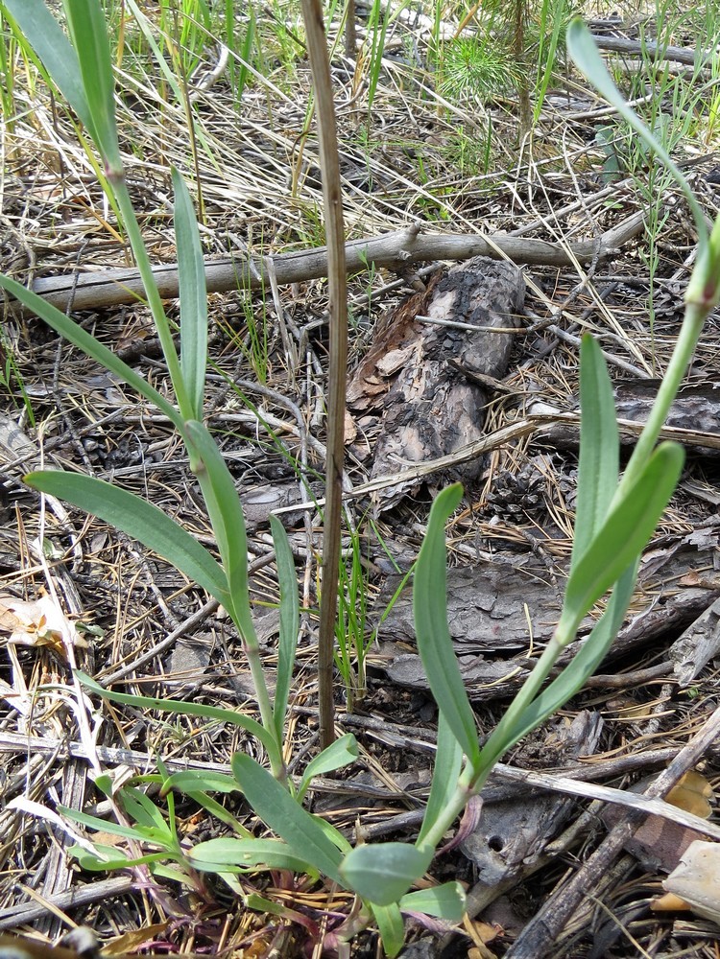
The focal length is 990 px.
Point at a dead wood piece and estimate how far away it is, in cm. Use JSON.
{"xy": [316, 265], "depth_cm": 52.7}
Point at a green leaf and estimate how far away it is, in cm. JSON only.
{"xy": [438, 625], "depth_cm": 24.0}
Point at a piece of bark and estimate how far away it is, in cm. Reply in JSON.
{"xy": [433, 374], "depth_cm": 47.4}
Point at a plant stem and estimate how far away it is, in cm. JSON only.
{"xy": [665, 395], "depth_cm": 20.2}
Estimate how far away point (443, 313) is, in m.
0.504
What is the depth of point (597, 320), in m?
0.531
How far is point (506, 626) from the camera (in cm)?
36.7
